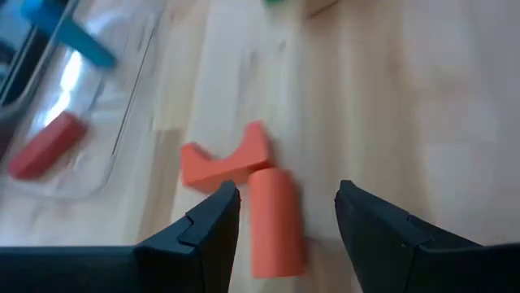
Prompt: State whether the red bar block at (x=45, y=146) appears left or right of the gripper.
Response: Left.

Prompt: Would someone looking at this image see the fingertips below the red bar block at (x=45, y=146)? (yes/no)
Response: Yes.

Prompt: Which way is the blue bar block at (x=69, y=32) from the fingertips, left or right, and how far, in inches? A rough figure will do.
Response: Left: 7 in.

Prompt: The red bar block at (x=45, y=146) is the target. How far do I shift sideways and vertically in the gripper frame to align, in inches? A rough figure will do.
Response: Left: 9 in; down: 1 in.

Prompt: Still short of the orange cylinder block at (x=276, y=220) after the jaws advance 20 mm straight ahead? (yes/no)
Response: Yes.

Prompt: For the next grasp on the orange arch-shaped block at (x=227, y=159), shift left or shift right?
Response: Left.

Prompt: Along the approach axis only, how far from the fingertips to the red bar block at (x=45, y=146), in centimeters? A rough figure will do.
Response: 13 cm.

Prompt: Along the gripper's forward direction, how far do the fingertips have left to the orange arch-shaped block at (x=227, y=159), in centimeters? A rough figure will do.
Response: 6 cm.

